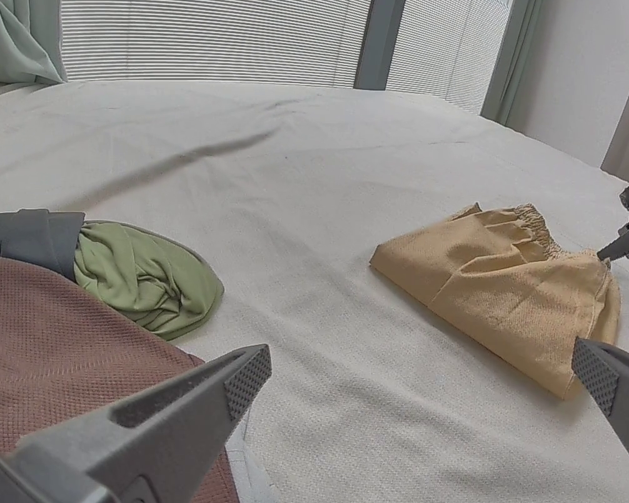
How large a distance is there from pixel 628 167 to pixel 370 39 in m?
2.189

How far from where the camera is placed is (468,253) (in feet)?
1.047

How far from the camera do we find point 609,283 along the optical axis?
26.9 centimetres

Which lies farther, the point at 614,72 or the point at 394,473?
the point at 614,72

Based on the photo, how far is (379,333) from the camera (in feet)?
0.937

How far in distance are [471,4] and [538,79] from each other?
68.5 centimetres

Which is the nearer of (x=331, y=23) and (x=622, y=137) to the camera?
(x=331, y=23)

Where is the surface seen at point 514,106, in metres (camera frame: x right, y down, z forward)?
(1.315, -0.964, 1.742)

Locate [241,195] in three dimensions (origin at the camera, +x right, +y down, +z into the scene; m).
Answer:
(-0.099, -0.071, 0.440)

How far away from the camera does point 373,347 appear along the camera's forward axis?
27.4cm

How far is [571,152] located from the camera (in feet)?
5.020

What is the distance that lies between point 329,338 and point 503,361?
0.516 feet

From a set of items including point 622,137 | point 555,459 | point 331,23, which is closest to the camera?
point 555,459

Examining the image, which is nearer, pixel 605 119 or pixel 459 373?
pixel 459 373

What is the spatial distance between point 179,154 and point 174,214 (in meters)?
0.168

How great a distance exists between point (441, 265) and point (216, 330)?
21.2 centimetres

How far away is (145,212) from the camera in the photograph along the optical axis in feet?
1.259

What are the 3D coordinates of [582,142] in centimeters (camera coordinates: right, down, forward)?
(163.1, -63.1, 146.0)

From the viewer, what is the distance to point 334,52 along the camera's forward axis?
1.288 m

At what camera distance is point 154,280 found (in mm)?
269

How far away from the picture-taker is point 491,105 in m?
1.717

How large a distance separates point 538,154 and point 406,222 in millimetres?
776

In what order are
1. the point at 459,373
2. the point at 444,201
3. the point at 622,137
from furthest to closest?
the point at 622,137 → the point at 444,201 → the point at 459,373
